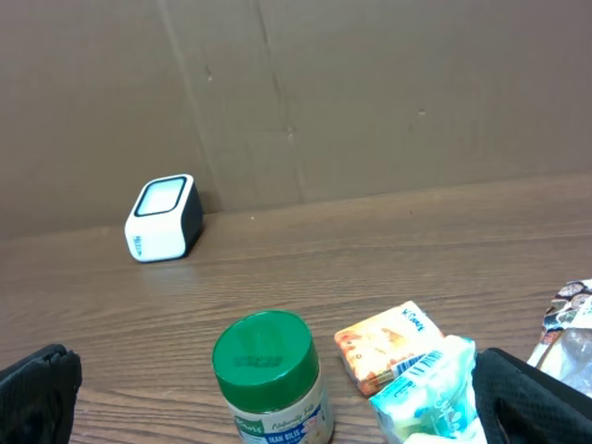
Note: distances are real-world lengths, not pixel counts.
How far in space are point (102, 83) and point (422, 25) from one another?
0.494 meters

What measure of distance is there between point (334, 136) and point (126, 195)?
16.02 inches

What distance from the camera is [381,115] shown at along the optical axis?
0.569 metres

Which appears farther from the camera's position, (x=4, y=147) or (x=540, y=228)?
(x=4, y=147)

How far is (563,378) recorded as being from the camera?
0.233m

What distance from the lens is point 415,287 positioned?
40.3cm

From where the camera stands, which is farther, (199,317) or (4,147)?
(4,147)

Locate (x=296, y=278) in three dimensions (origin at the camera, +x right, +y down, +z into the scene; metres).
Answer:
(0.000, 0.065, 0.464)

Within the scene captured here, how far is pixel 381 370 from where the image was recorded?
29.2 cm

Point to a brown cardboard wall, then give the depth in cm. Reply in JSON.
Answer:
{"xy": [386, 86], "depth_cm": 54.9}

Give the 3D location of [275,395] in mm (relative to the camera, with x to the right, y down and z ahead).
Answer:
(-12, 100, 230)

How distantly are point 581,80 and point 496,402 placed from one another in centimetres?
55.7

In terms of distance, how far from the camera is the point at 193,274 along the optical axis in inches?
20.70

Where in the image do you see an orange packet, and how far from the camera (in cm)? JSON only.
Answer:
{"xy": [389, 343], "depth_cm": 30.7}

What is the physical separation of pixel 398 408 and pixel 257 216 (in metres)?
0.447

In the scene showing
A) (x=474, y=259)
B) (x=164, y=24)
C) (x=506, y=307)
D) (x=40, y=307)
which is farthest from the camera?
(x=164, y=24)

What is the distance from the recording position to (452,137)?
562 millimetres

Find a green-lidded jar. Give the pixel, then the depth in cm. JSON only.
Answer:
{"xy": [269, 375], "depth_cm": 23.1}

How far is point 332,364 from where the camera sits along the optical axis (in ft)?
1.107

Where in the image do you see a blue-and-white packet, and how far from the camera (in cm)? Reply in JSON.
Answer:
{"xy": [426, 389], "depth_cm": 24.1}

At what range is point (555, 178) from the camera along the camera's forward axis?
0.545 m
